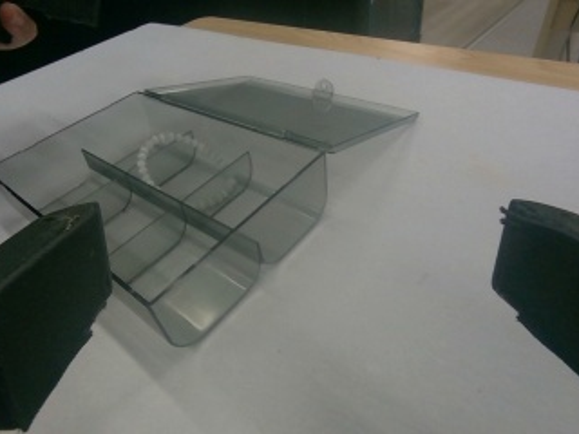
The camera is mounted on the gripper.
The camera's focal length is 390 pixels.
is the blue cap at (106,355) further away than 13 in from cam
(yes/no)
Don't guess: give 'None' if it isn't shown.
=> None
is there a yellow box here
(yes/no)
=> no
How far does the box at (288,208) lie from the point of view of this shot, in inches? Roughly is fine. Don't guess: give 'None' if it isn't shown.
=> roughly 8 in
